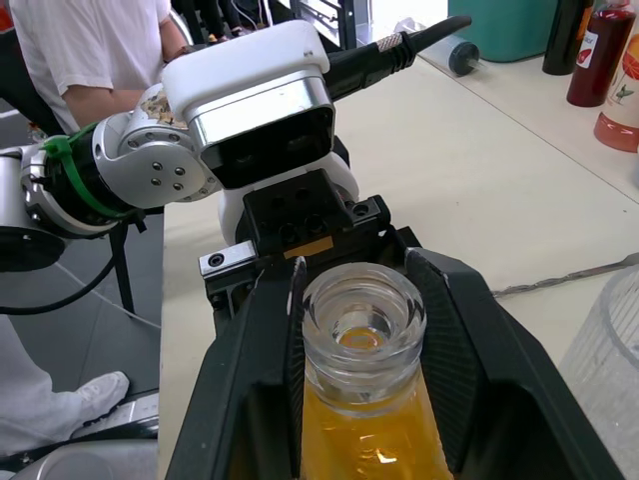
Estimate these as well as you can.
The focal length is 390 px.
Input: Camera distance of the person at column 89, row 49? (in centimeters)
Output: Approximately 79 centimeters.
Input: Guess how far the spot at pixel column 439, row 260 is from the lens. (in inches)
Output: It's 3 inches away.
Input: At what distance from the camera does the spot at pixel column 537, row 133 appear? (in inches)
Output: Close to 16 inches.
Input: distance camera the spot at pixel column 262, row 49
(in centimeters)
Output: The spot at pixel column 262, row 49 sits about 10 centimeters away.
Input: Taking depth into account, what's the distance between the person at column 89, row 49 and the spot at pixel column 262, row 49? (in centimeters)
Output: Somewhere around 89 centimeters.
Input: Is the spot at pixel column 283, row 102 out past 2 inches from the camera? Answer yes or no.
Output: yes
